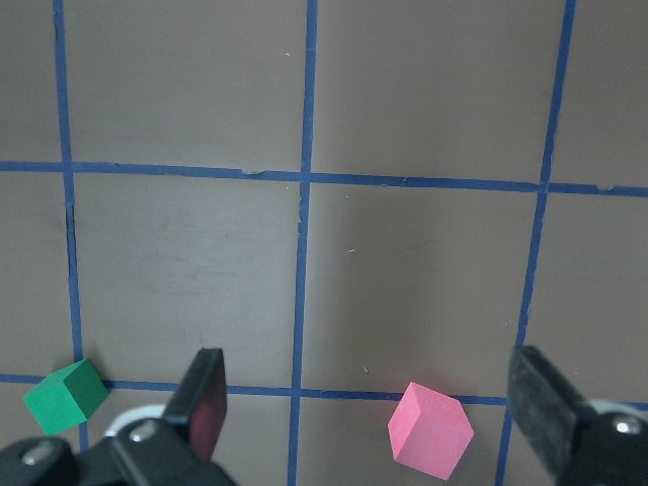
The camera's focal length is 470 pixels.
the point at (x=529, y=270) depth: 0.494m
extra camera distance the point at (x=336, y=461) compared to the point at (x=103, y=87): 0.085m
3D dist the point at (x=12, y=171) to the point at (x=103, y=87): 0.129m
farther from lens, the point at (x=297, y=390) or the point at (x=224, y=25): The point at (x=297, y=390)
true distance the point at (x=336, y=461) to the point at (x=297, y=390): 0.099m
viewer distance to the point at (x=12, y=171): 0.474m
